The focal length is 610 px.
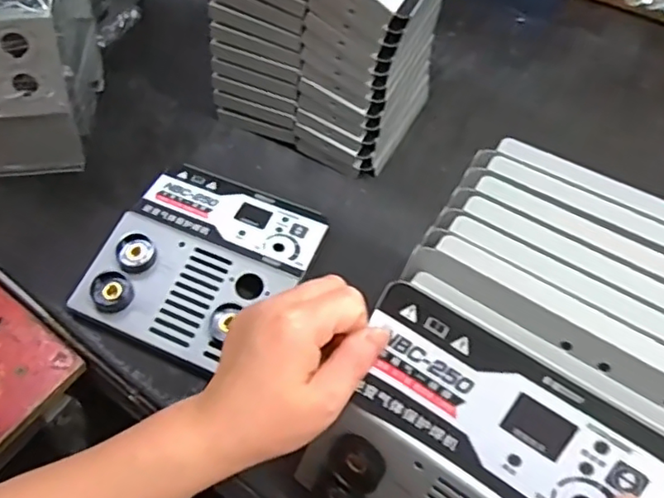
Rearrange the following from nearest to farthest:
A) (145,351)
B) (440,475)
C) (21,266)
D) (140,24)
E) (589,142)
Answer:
(440,475), (145,351), (21,266), (589,142), (140,24)

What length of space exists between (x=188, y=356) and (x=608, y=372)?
0.27 m

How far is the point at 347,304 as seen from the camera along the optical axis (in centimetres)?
32.6

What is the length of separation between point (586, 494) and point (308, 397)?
0.450 ft

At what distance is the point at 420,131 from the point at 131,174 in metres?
0.29

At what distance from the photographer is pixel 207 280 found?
47.1cm

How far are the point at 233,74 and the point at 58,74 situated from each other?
6.21 inches

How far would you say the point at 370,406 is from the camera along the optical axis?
0.35 meters

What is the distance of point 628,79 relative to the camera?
0.70m

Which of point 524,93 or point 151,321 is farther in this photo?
point 524,93

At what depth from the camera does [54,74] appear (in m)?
0.46

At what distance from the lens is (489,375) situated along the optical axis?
32.8cm

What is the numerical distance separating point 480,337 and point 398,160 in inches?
11.78

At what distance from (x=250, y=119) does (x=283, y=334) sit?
33.1cm

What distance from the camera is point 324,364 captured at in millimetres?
328

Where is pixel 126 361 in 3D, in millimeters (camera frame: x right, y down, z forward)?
(-154, 84, 451)

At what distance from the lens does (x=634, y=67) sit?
717mm

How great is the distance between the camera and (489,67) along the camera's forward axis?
2.277 ft

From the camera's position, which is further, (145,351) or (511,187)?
(145,351)

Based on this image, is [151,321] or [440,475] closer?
[440,475]

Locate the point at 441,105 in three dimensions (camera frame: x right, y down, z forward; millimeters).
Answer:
(110, -150, 644)

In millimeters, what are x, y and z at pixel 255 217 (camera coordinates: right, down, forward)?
(-66, -27, 515)

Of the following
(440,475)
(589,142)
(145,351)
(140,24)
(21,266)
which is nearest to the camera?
(440,475)
